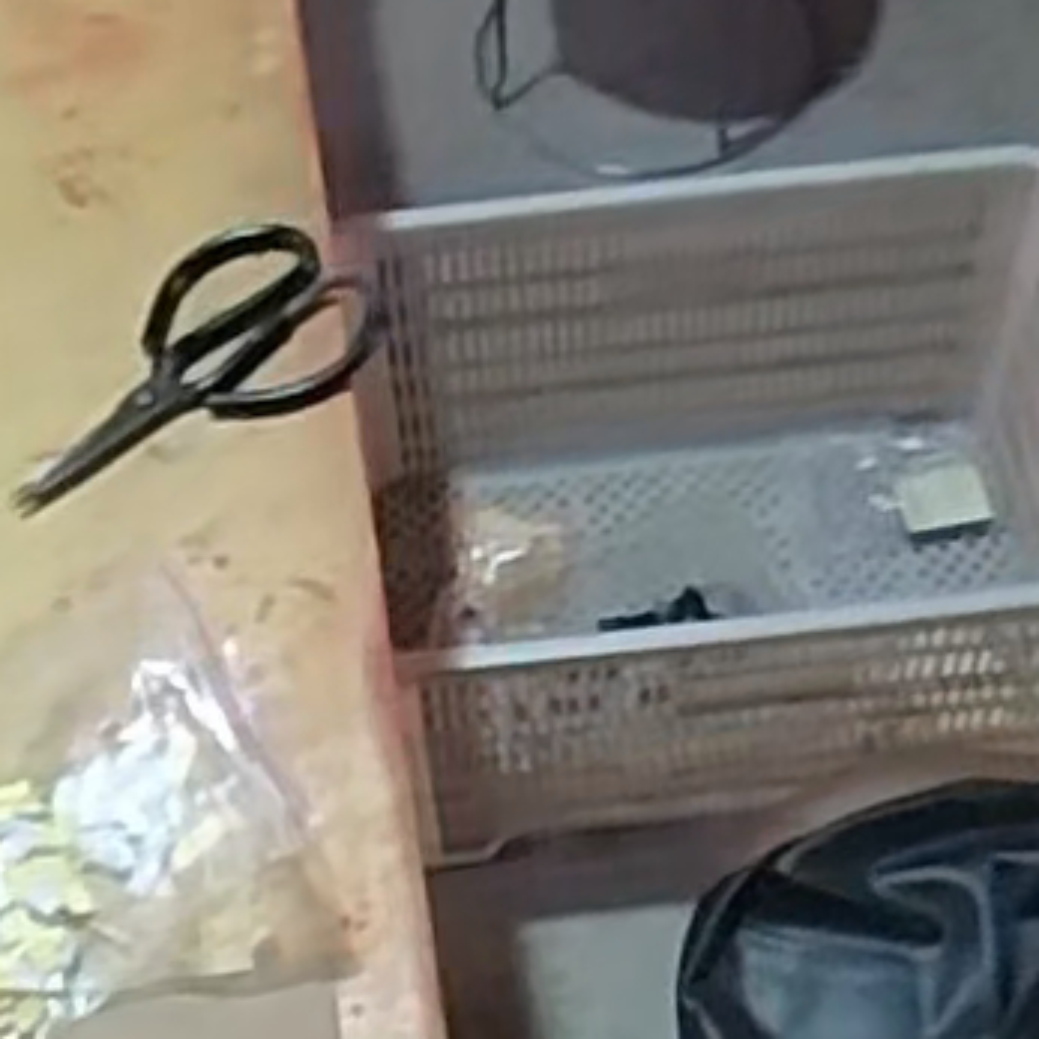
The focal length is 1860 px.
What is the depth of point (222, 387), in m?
0.83
